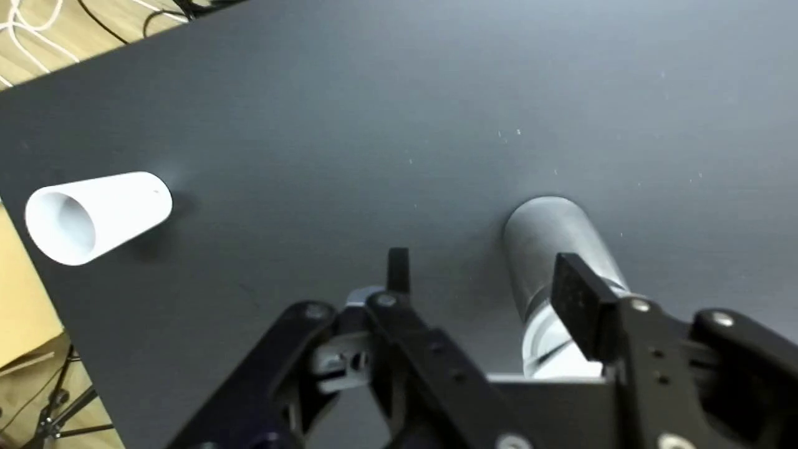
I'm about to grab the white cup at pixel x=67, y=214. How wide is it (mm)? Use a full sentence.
The true width of the white cup at pixel x=67, y=214 is 81 millimeters.
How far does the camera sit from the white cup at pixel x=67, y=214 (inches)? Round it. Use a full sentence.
The camera sees the white cup at pixel x=67, y=214 at a depth of 21 inches.
